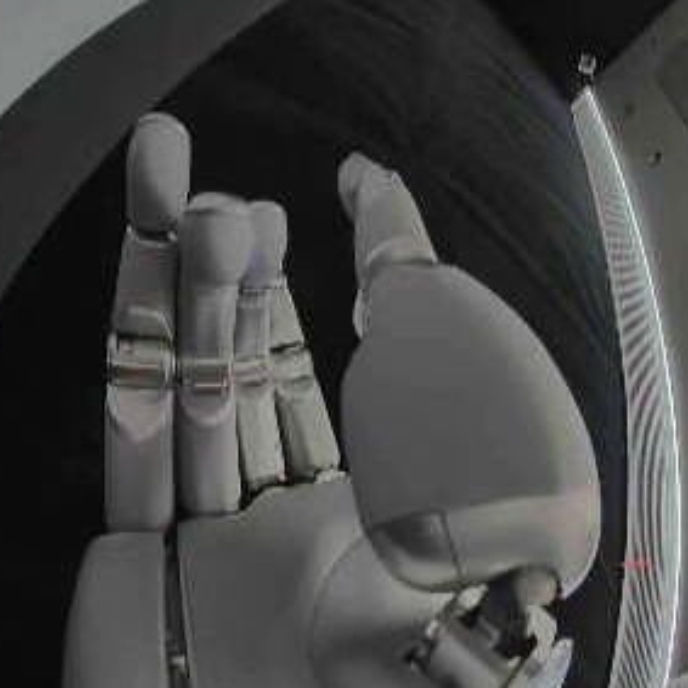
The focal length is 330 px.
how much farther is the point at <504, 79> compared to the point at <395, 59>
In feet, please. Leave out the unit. 1.5
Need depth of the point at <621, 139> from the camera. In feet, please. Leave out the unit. 5.4
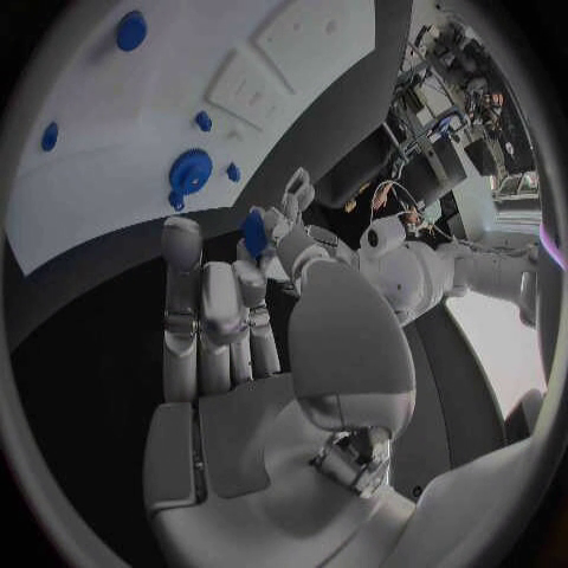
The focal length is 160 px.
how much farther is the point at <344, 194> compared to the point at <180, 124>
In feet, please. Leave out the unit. 3.7
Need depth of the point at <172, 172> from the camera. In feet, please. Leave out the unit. 0.5
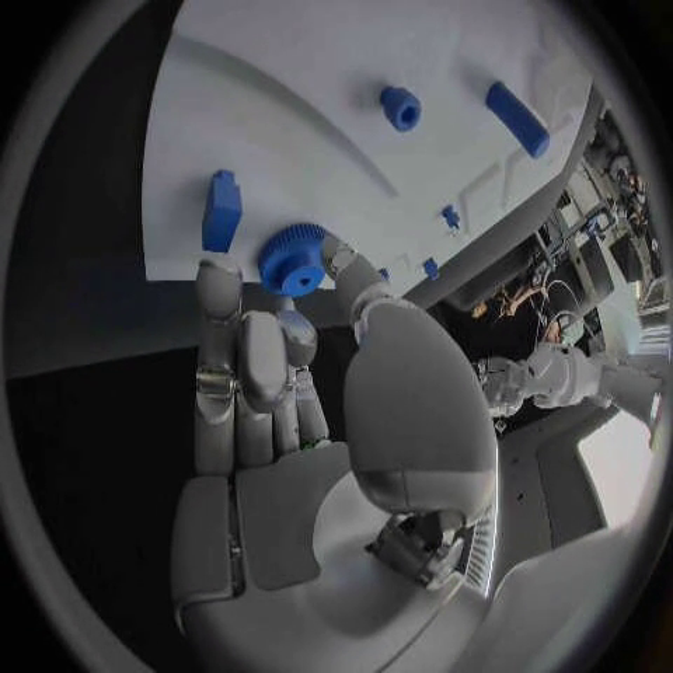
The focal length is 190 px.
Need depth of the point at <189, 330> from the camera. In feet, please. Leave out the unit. 0.6
